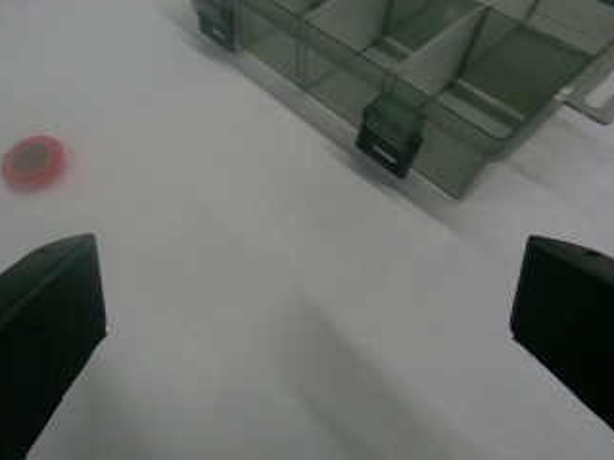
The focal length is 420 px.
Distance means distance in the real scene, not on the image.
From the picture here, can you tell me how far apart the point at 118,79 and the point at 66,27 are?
62 mm

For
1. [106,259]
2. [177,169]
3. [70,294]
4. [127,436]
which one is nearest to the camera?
[70,294]

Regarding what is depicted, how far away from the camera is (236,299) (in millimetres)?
161

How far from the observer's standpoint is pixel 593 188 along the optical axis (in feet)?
0.631

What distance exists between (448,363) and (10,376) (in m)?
0.136

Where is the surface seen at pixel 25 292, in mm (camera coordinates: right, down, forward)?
(-45, 10, 62)

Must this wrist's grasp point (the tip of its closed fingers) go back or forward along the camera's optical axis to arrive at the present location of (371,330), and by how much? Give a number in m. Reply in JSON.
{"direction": "forward", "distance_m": 0.045}

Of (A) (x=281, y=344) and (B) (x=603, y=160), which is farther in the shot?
(B) (x=603, y=160)

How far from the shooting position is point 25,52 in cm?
22.6

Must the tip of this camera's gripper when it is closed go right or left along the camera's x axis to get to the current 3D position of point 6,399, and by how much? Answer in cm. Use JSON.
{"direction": "left", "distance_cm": 4.1}

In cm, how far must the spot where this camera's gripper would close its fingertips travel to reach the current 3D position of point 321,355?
5.6

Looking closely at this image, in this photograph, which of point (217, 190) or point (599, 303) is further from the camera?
point (217, 190)

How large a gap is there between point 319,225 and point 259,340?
54mm

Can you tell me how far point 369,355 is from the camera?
15.3 cm

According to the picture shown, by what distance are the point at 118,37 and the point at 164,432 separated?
216mm

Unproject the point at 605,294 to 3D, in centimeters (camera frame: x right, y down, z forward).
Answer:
(5.0, 1.1, 7.6)

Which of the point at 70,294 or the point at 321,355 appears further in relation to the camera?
the point at 321,355

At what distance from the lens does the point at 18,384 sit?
5.9 centimetres

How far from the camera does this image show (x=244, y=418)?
5.52 inches

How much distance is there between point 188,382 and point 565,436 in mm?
126

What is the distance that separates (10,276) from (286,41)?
0.541 ft

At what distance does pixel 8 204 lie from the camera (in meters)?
0.177

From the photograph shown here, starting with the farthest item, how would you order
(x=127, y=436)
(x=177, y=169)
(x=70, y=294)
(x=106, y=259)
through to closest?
1. (x=177, y=169)
2. (x=106, y=259)
3. (x=127, y=436)
4. (x=70, y=294)

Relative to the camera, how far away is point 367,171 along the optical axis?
0.631ft

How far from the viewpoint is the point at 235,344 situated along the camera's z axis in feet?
0.500

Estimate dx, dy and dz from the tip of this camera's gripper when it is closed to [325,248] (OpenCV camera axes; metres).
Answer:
(0.009, 0.001, 0.060)

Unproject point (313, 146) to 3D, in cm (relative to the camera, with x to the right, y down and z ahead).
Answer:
(0.3, -3.9, 19.9)
